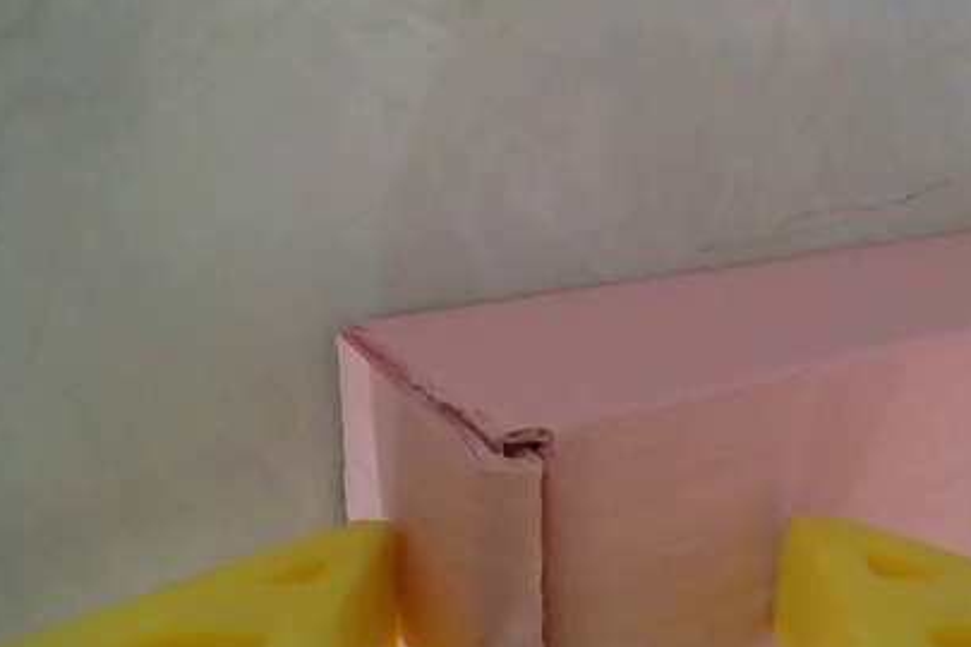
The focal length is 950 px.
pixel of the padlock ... no padlock in view
